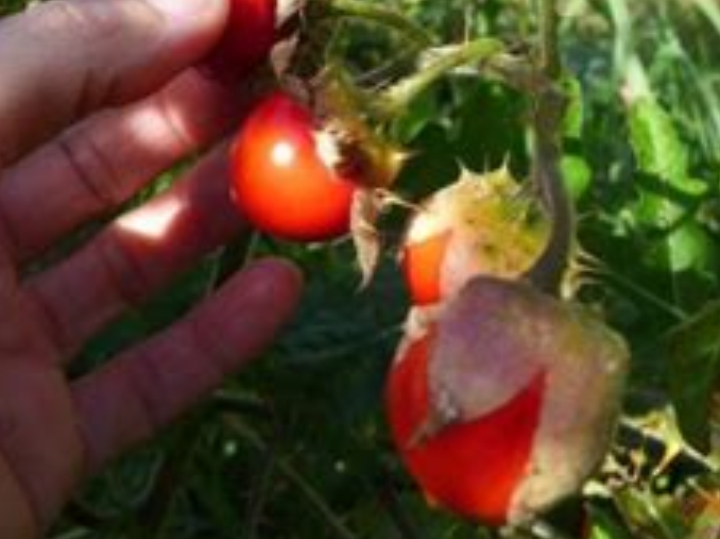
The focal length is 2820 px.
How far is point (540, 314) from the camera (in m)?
0.405
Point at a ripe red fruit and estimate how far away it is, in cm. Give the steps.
Pixel: (504, 400)
Endpoints: (428, 495), (581, 307)
Size in the image = sqrt((581 - 428)^2 + (495 - 307)^2) = 242 px
Real size ≈ 3.5 cm
Depth = focal length * real size / size in the image = 2820 * 3.5 / 242 = 40.8 cm
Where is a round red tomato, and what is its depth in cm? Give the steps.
Pixel: (463, 444)
Endpoints: (390, 371), (514, 495)
Size in the image = sqrt((514 - 390)^2 + (495 - 371)^2) = 175 px
Real size ≈ 2.5 cm
Depth = focal length * real size / size in the image = 2820 * 2.5 / 175 = 40.3 cm
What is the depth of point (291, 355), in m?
0.598
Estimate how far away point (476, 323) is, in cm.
40.2
